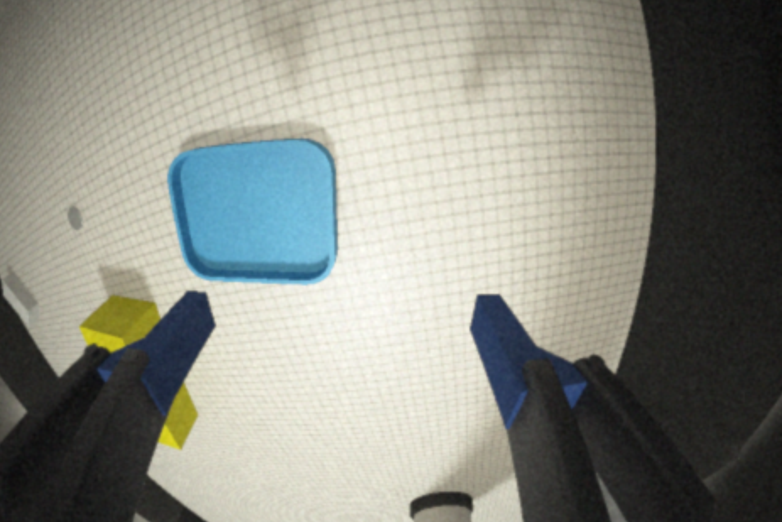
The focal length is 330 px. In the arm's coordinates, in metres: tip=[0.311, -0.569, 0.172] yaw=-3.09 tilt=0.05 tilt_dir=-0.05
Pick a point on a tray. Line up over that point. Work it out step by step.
Tray: at (257, 212)
Going straight down, the gripper lands at: (364, 207)
Error right in the image ≈ -0.065 m
Error up in the image ≈ -0.002 m
Image right, in the arm's axes = (cos(yaw), sin(yaw)) = (cos(-3.09), sin(-3.09)) = (-0.999, -0.052)
Image up, in the arm's axes = (-sin(yaw), cos(yaw)) = (0.052, -0.999)
Move = error right * image right + error up * image up = -0.065 * (-0.999, -0.052) + (-0.002) * (0.052, -0.999) = (0.065, 0.005) m
Target = tip + move = (0.311, -0.569) + (0.065, 0.005) = (0.376, -0.564) m
Distance to move = sqrt(0.065^2 + 0.005^2) = 0.065 m
Lined up already (within 0.02 m)? 0.065 >= 0.02, so no
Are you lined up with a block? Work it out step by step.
Block: at (21, 298)
Going straight down, the gripper lands at: (364, 207)
Error right in the image ≈ -0.425 m
Error up in the image ≈ -0.083 m
Image right, in the arm's axes = (cos(yaw), sin(yaw)) = (cos(-3.09), sin(-3.09)) = (-0.999, -0.052)
Image up, in the arm's axes = (-sin(yaw), cos(yaw)) = (0.052, -0.999)
Move = error right * image right + error up * image up = -0.425 * (-0.999, -0.052) + (-0.083) * (0.052, -0.999) = (0.420, 0.105) m
Target = tip + move = (0.311, -0.569) + (0.420, 0.105) = (0.731, -0.464) m
Distance to move = sqrt(0.420^2 + 0.105^2) = 0.433 m
Lined up (within 0.02 m)? 0.433 >= 0.02, so no
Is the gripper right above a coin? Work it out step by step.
Coin: at (75, 218)
Going straight down, the gripper lands at: (364, 207)
Error right in the image ≈ -0.251 m
Error up in the image ≈ 0.002 m
Image right, in the arm's axes = (cos(yaw), sin(yaw)) = (cos(-3.09), sin(-3.09)) = (-0.999, -0.052)
Image up, in the arm's axes = (-sin(yaw), cos(yaw)) = (0.052, -0.999)
Move = error right * image right + error up * image up = -0.251 * (-0.999, -0.052) + 0.002 * (0.052, -0.999) = (0.251, 0.011) m
Target = tip + move = (0.311, -0.569) + (0.251, 0.011) = (0.562, -0.558) m
Distance to move = sqrt(0.251^2 + 0.011^2) = 0.251 m
Lined up (within 0.02 m)? 0.251 >= 0.02, so no
